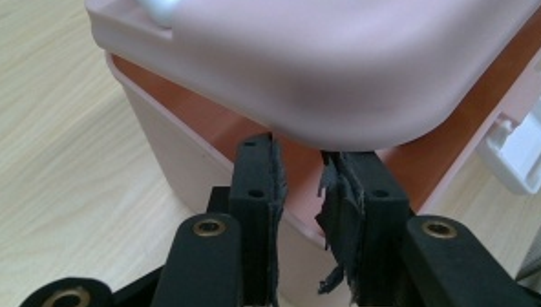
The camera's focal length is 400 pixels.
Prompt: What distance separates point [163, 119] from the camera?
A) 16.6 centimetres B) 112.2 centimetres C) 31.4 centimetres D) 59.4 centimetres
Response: A)

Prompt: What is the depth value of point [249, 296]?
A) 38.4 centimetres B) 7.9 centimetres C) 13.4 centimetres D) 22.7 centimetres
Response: B)

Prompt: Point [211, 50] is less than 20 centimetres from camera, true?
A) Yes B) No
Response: A)

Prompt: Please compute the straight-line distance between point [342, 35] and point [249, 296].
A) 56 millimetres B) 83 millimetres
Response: A)

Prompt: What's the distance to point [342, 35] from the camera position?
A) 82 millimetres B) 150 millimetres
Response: A)

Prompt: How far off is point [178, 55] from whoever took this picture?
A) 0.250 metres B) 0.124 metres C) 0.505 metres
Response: B)

